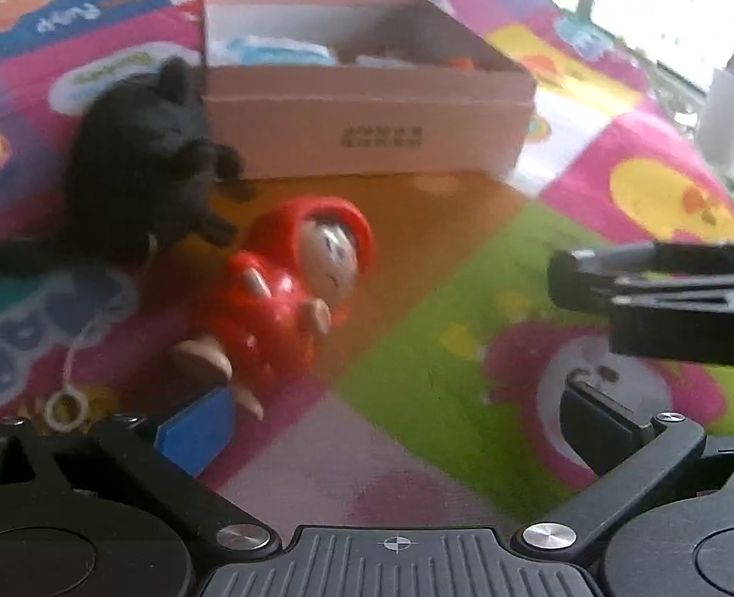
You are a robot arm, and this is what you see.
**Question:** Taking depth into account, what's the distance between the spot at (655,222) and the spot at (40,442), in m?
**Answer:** About 0.357 m.

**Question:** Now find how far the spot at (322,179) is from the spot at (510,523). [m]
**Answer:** About 0.205 m.

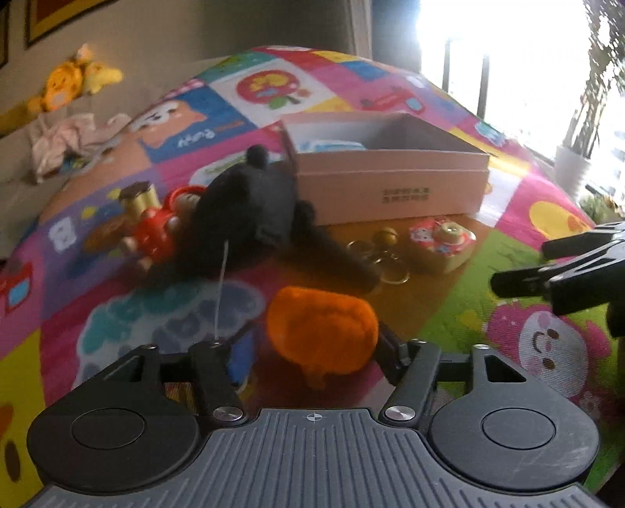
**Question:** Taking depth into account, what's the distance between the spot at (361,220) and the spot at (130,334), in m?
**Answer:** About 0.208 m.

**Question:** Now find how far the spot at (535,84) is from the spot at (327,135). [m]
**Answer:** About 2.752 m.

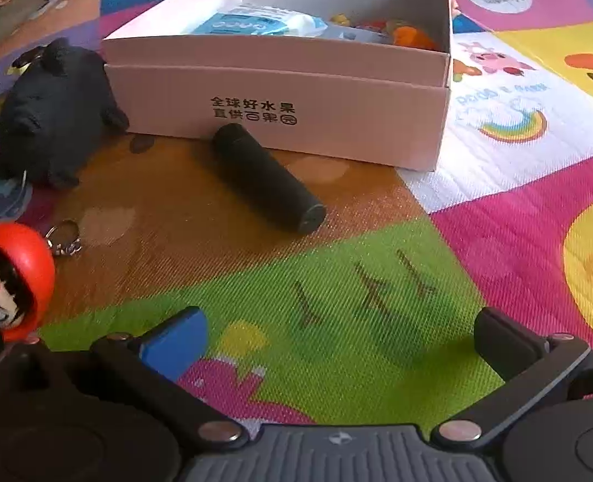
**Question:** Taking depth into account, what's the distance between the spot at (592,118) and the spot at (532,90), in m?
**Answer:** About 0.051 m.

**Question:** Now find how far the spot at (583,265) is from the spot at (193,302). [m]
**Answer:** About 0.176 m.

